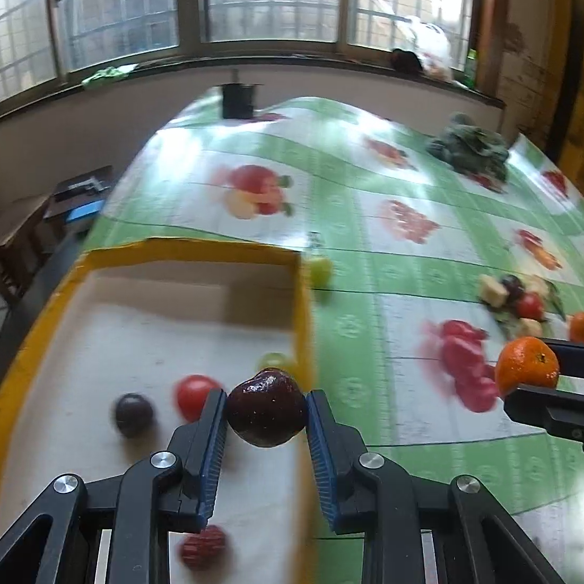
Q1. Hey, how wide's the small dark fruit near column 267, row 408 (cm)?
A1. around 2.8 centimetres

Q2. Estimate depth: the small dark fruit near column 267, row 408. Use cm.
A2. around 11.0 centimetres

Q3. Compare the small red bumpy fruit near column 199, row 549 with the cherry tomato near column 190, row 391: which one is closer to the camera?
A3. the small red bumpy fruit

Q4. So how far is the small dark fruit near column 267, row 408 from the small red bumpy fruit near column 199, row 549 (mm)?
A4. around 95 millimetres

